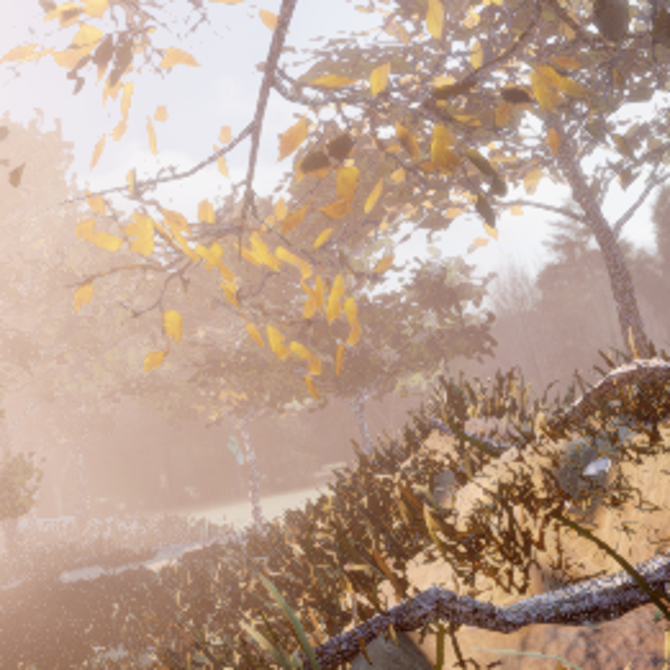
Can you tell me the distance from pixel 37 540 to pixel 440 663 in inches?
2732

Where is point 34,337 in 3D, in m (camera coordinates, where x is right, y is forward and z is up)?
(-18.43, 49.43, 0.14)

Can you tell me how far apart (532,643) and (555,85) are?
1525 cm

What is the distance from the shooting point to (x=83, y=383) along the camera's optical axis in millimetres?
51705

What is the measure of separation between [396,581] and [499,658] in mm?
3200

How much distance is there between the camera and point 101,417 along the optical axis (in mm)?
72524

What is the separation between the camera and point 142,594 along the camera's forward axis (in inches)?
1041

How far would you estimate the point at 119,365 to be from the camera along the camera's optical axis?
50.8 m

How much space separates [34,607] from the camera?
105ft

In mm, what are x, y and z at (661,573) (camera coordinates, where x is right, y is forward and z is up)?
(2118, 5930, -1501)

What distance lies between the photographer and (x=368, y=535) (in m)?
14.6

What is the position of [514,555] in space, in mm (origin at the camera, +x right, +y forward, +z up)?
(1446, 7320, -1741)

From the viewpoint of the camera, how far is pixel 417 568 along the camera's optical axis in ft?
36.1

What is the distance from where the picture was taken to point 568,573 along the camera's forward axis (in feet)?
23.7

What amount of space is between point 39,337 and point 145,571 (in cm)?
1885

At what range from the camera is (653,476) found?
790cm
